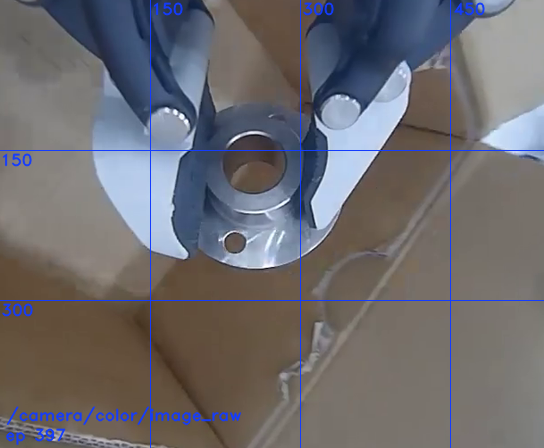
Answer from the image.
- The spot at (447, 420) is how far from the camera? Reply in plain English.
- 19.6 cm from the camera.
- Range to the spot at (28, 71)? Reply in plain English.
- That's 22.5 cm.
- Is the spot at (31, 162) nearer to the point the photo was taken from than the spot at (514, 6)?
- No.
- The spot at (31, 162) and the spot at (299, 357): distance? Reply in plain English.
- I get 19.2 cm.
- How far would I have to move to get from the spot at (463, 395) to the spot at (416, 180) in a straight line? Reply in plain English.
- I'd say 11.6 cm.
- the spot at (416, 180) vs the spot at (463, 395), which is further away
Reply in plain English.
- I'd go with the spot at (416, 180).
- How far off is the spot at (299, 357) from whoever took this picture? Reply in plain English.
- Approximately 23.4 cm.
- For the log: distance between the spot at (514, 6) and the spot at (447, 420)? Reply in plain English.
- Best guess: 18.9 cm.
